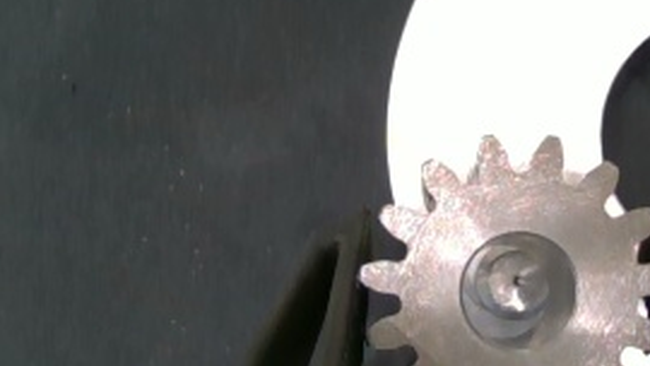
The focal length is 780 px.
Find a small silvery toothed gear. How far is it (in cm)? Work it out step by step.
Pixel: (521, 285)
Endpoints: (370, 340), (636, 255)
Apparent span = sqrt((636 - 370)^2 + (340 - 255)^2) = 279 px
Physical span: about 3.8 cm
Distance from the camera = focal length * physical span / apparent span = 780 * 3.8 / 279 = 10.6 cm
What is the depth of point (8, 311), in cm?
16.7
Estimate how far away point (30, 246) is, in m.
0.166
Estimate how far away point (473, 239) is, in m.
0.106
